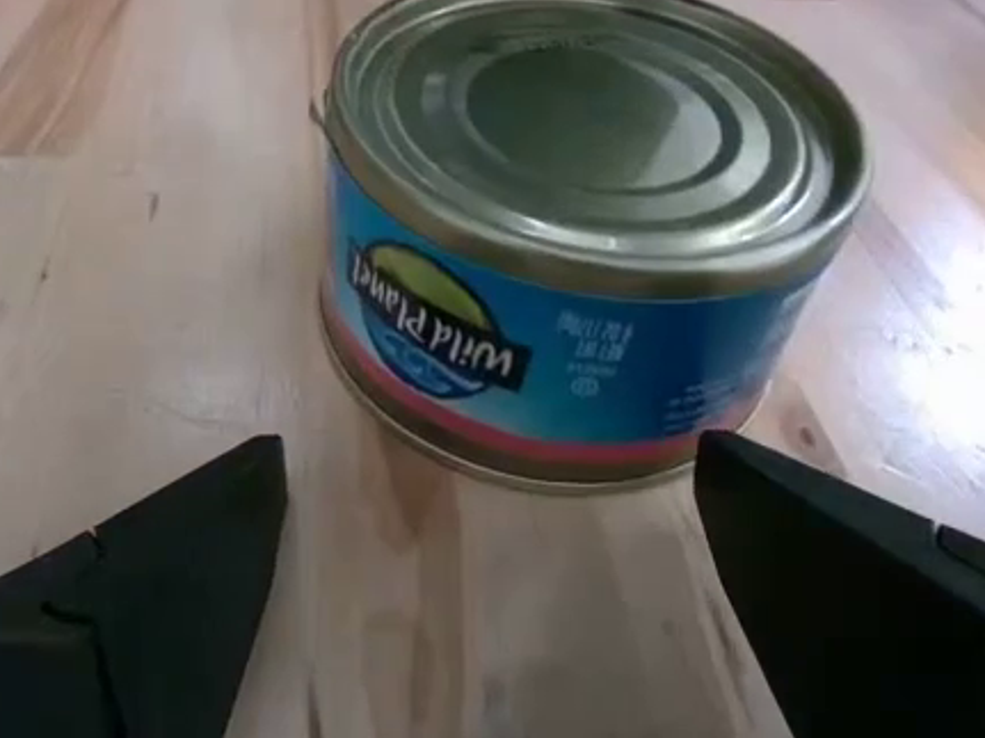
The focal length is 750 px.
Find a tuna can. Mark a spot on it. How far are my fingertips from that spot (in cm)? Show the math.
Where the fingertips would meet: at (510, 475), depth ≈ 10.9 cm
Tuna can: at (590, 218), depth ≈ 9.3 cm
Forward = object depth - fingertip depth = 9.3 - 10.9 = -1.6 cm
Right of the fingertips ≈ 0.9 cm
Down from the fingertips ≈ -3.5 cm
Total distance = √(forward² + right² + down²) = √((-1.6)² + 0.9² + (-3.5)²) = 4.0 cm
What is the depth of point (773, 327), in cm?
10.1
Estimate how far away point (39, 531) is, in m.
0.105
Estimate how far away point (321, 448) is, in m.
0.118
